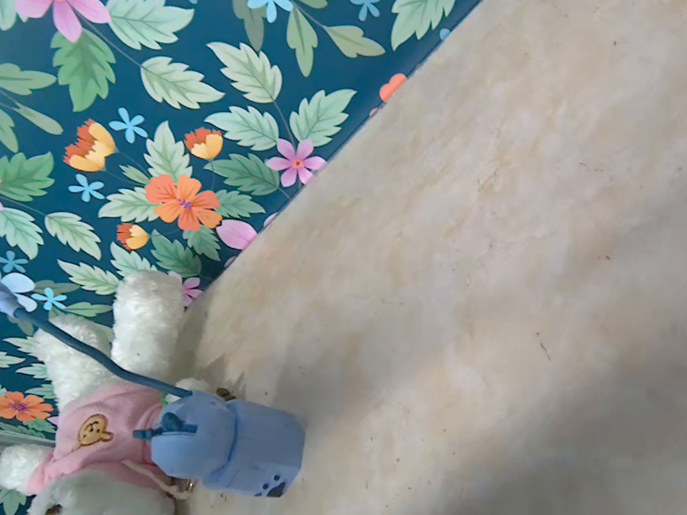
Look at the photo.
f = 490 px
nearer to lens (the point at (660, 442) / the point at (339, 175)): The point at (660, 442).
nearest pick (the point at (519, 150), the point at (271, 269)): The point at (519, 150).
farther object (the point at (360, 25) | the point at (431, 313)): The point at (360, 25).
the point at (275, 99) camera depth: 50.7 cm.
